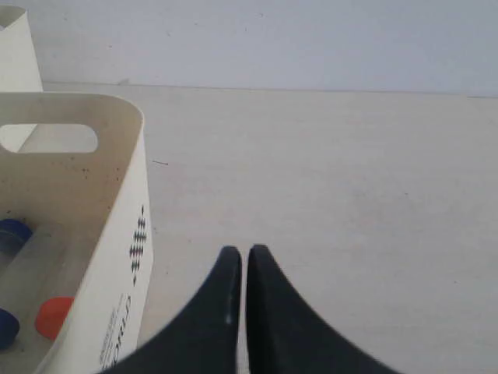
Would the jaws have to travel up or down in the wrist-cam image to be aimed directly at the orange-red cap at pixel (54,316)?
Down
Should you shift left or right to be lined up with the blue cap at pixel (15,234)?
Left
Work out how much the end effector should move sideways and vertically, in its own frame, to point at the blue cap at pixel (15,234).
20.6 cm left / 10.2 cm down
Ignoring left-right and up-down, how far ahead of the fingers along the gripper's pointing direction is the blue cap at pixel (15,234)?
Approx. 20.7 cm
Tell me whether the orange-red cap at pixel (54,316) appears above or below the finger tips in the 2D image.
Below
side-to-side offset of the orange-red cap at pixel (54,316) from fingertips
13.8 cm left
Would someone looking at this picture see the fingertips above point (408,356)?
Yes
